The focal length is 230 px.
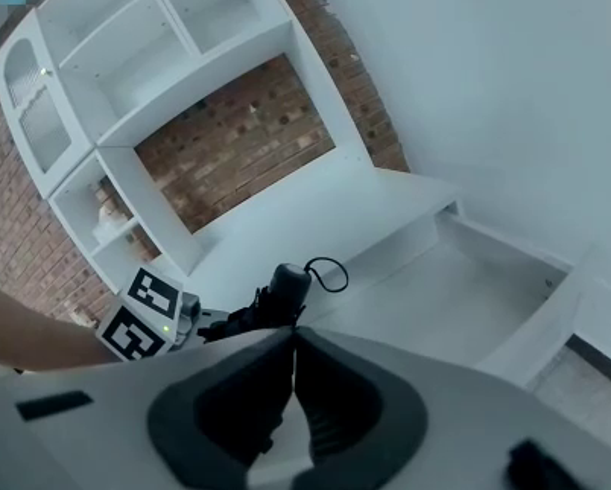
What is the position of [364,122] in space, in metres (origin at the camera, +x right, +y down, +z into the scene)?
(0.270, -0.544, 0.930)

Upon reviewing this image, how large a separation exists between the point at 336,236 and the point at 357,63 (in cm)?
87.4

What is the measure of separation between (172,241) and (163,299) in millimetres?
615

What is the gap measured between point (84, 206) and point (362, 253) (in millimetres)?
1003

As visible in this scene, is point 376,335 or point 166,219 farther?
point 166,219

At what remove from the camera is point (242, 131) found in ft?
2.80

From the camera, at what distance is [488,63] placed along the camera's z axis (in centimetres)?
37.4

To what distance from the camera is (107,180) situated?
801mm

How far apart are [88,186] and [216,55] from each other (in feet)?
2.41

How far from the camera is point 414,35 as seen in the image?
50.3 cm

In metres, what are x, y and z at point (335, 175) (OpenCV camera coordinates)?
(0.107, -0.244, 0.789)

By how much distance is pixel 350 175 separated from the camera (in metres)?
0.71

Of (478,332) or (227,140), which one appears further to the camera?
(227,140)

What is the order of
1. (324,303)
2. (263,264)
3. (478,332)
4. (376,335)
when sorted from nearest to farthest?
(478,332) < (376,335) < (324,303) < (263,264)

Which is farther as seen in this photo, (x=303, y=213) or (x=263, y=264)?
(x=303, y=213)

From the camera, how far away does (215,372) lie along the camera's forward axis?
0.07 meters

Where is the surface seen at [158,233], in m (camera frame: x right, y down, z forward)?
(-0.482, -0.027, 0.678)

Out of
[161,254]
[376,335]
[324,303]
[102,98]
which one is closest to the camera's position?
[376,335]

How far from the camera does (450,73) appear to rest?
500mm

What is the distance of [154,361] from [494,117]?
2.588 ft

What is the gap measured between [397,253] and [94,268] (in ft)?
3.11

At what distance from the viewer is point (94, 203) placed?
2.390 feet

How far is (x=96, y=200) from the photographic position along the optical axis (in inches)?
29.25
